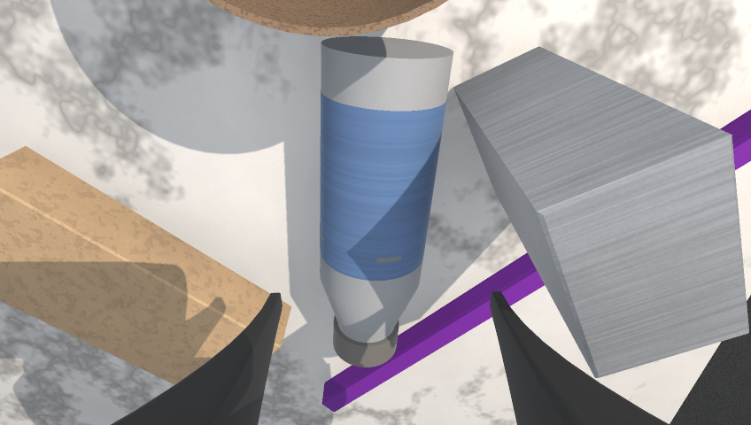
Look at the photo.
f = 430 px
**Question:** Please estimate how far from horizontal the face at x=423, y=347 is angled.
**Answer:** 1 deg

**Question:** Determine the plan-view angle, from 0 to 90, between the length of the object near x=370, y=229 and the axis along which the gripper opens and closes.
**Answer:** 85 deg

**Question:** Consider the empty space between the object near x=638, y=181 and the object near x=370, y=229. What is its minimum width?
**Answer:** 6 mm

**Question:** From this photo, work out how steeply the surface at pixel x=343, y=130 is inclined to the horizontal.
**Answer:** 36 deg

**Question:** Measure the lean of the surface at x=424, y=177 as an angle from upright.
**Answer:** 43 deg

